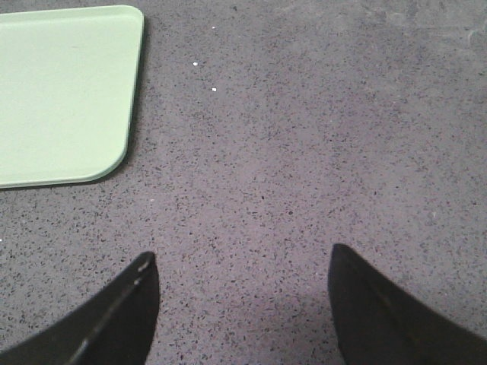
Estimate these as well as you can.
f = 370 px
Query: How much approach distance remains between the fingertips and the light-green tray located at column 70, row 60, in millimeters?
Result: I'd say 350 millimeters.
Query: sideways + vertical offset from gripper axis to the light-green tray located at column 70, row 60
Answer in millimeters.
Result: Move 201 millimeters left and 41 millimeters up.
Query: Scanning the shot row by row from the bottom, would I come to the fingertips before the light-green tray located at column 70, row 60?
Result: Yes.
